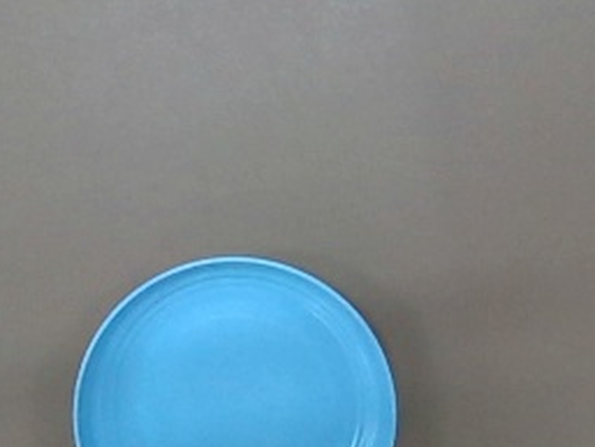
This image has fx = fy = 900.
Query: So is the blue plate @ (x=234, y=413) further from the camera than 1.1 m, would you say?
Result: No.
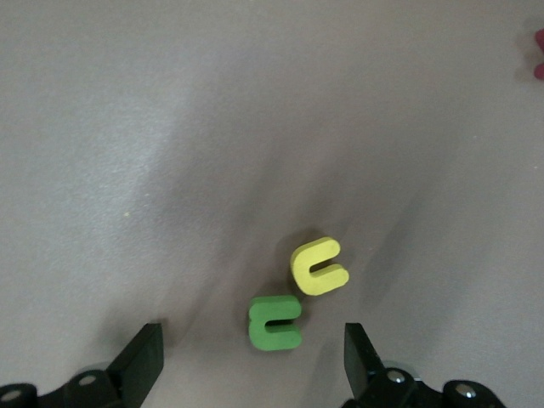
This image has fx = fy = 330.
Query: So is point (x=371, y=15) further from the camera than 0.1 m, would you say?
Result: Yes.
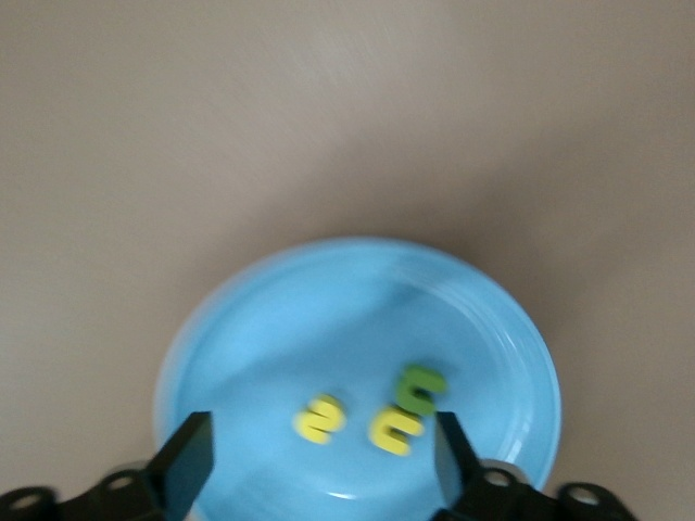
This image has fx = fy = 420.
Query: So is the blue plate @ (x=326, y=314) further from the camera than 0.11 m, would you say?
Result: Yes.
